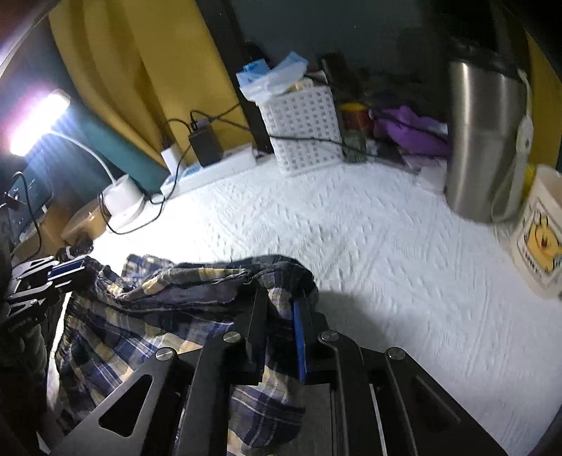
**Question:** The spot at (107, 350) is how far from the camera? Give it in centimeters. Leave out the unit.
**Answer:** 15.3

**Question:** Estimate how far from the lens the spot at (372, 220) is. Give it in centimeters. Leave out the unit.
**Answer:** 19.7

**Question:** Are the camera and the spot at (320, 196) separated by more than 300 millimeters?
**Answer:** no

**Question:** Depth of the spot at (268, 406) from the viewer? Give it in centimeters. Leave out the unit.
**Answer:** 9.3

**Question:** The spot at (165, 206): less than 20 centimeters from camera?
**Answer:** no

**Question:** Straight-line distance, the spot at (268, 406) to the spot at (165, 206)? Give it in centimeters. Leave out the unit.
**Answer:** 34.4

